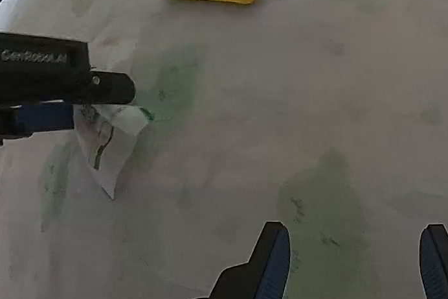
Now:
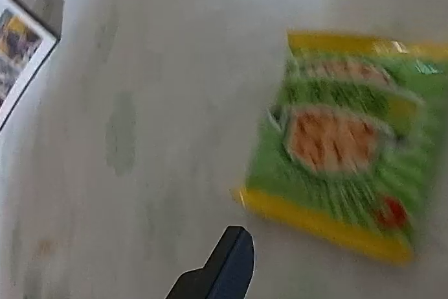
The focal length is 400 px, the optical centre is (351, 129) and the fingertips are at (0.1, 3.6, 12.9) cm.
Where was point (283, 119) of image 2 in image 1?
out of view
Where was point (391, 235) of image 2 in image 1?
out of view
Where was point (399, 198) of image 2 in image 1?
out of view
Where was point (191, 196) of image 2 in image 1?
[123, 9]
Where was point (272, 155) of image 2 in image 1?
out of view
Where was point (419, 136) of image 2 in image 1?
out of view
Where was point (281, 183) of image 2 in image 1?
out of view
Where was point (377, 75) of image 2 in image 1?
out of view
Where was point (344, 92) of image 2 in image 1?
out of view
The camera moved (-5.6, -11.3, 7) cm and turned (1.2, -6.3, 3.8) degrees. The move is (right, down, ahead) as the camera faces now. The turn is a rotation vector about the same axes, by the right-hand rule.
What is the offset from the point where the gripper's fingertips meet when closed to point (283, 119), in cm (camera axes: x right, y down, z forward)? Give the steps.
Match in image 1: out of view, so can't triangulate
Estimated depth ≈ 18.3 cm
Right of the camera = (x − centre x) × depth / focal length = (283 − 351) × 18.3 / 400 = -3.1 cm
Down from the camera = (y − centre y) × depth / focal length = (119 − 129) × 18.3 / 400 = -0.5 cm
From the fingertips = (right, down, depth) − fingertips = (-3.1, -0.5, 18.3) − (0.1, 3.6, 12.9) = (-3.2, -4.1, 5.4) cm
Would closing now pinch that exact spot? no
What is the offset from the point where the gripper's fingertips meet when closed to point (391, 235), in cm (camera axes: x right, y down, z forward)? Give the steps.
Match in image 1: out of view, so can't triangulate
Estimated depth ≈ 14.9 cm
Right of the camera ≈ 1.5 cm
Down from the camera ≈ 4.1 cm
From the fingertips = (right, down, depth) − fingertips = (1.5, 4.1, 14.9) − (0.1, 3.6, 12.9) = (1.4, 0.5, 2.0) cm
Would closing now pinch that exact spot? no
